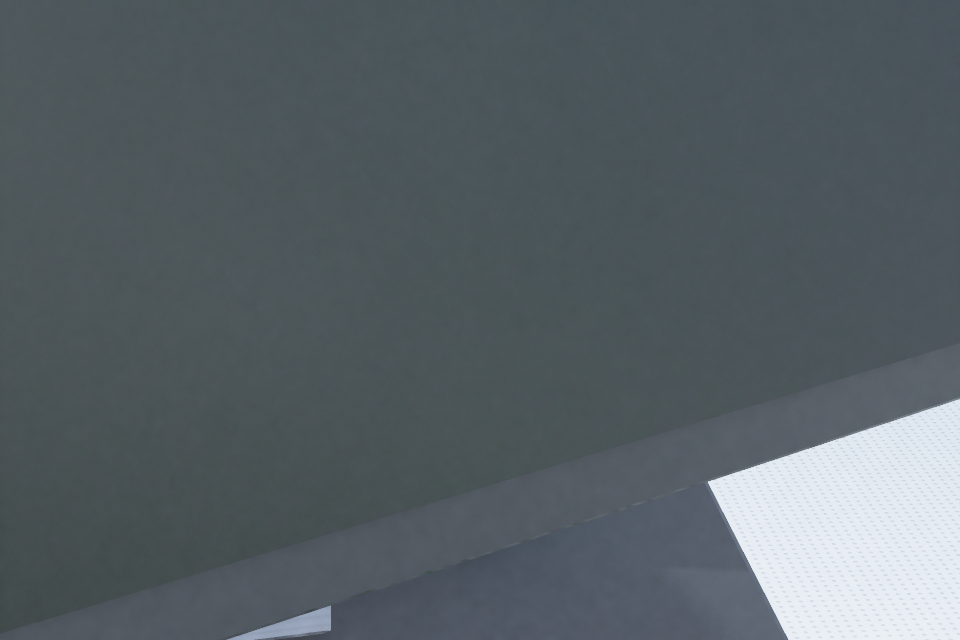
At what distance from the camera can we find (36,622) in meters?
0.275

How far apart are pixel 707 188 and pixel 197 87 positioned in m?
0.097

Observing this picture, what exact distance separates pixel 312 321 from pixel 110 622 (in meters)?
0.048

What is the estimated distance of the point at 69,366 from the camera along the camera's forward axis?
26.8cm

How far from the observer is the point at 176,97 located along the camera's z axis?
0.881ft

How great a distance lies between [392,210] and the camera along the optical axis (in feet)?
0.971

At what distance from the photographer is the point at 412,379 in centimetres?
30.6

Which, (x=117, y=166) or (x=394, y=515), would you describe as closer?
(x=117, y=166)

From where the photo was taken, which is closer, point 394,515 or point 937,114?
point 394,515

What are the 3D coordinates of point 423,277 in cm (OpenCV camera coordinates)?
(-0.8, -0.6, 30.3)

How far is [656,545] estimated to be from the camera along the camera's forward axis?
50.8cm

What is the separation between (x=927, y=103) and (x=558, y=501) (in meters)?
0.097

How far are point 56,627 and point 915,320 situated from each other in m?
0.170

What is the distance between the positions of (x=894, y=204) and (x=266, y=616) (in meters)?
0.135

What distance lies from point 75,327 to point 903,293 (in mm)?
164

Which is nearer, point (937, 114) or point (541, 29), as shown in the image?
point (541, 29)

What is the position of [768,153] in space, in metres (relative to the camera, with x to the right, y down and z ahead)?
(0.046, -0.026, 0.343)

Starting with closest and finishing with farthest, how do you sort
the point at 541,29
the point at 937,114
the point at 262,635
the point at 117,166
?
1. the point at 117,166
2. the point at 541,29
3. the point at 937,114
4. the point at 262,635

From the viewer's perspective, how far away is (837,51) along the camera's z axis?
1.141ft

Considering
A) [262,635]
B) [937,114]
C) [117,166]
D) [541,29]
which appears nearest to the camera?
[117,166]

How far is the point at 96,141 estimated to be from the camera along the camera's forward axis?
10.35 inches

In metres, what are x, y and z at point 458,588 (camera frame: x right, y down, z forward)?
(-0.005, 0.060, 0.483)

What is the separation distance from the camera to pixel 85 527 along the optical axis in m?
0.276
